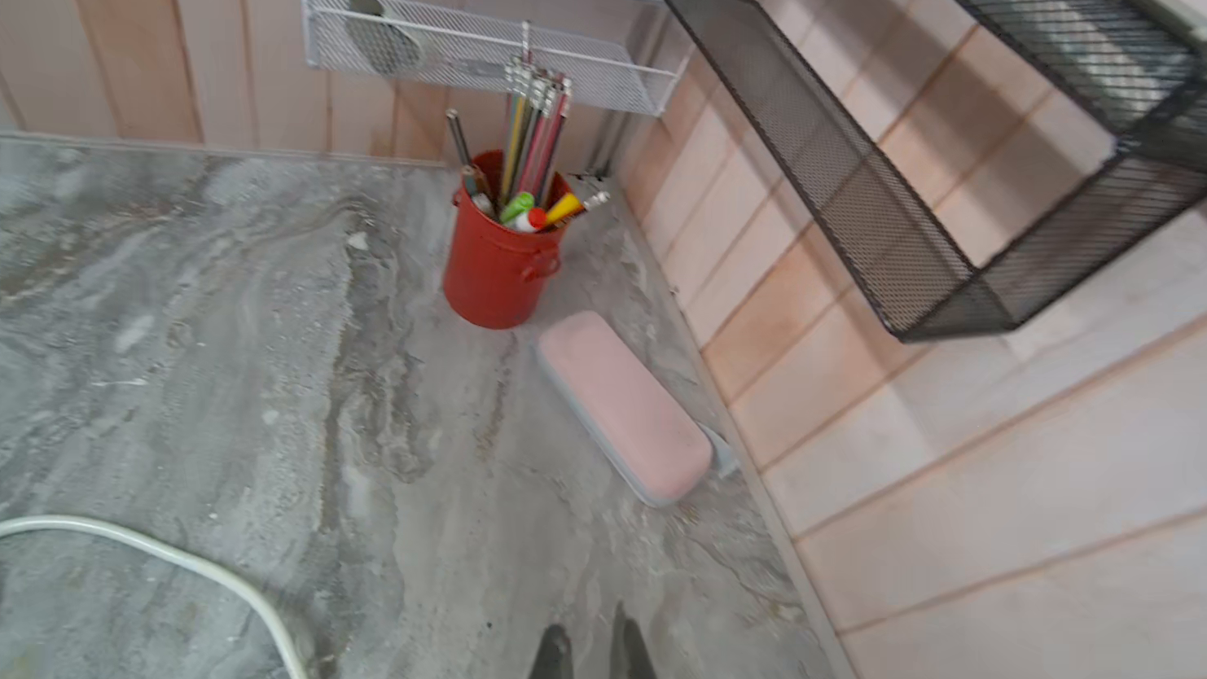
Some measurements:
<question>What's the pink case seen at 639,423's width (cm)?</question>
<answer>7.1 cm</answer>
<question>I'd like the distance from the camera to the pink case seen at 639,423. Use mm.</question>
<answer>449 mm</answer>
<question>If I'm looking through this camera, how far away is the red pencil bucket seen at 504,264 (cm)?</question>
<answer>43.9 cm</answer>
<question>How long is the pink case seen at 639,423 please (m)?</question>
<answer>0.172 m</answer>
